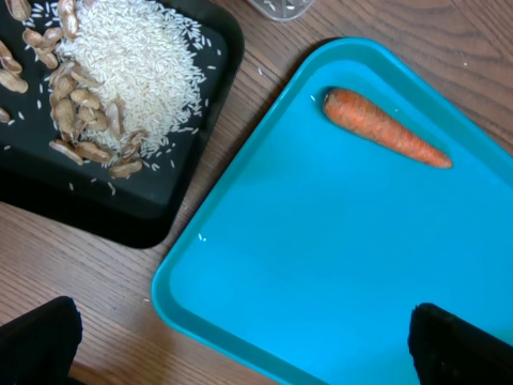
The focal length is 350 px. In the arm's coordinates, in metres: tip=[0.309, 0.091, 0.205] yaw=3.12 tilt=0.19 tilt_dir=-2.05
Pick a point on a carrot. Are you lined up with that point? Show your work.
Carrot: at (350, 110)
Spot straight below the gripper: (224, 162)
Gap right in the image ~ 0.096 m
Gap up in the image ~ 0.046 m
Image right, in the arm's axes = (cos(yaw), sin(yaw)) = (cos(3.12), sin(3.12)) = (-1.000, 0.022)
Image up, in the arm's axes = (-sin(yaw), cos(yaw)) = (-0.022, -1.000)
Move = gap right * image right + gap up * image up = 0.096 * (-1.000, 0.022) + 0.046 * (-0.022, -1.000) = (-0.097, -0.044) m
Goal = tip + move = (0.309, 0.091) + (-0.097, -0.044) = (0.212, 0.047) m
Length of the move = sqrt((-0.097)**2 + (-0.044)**2) = 0.107 m
Lined up (within 0.02 m)? 0.107 >= 0.02, so no
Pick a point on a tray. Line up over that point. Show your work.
Tray: at (338, 234)
Spot straight below the gripper: (224, 162)
Gap right in the image ~ 0.106 m
Gap up in the image ~ -0.069 m
Image right, in the arm's axes = (cos(yaw), sin(yaw)) = (cos(3.12), sin(3.12)) = (-1.000, 0.022)
Image up, in the arm's axes = (-sin(yaw), cos(yaw)) = (-0.022, -1.000)
Move = gap right * image right + gap up * image up = 0.106 * (-1.000, 0.022) + (-0.069) * (-0.022, -1.000) = (-0.104, 0.071) m
Goal = tip + move = (0.309, 0.091) + (-0.104, 0.071) = (0.205, 0.162) m
Length of the move = sqrt((-0.104)**2 + 0.071**2) = 0.126 m
Lined up before the move (within 0.02 m)? 0.126 >= 0.02, so no
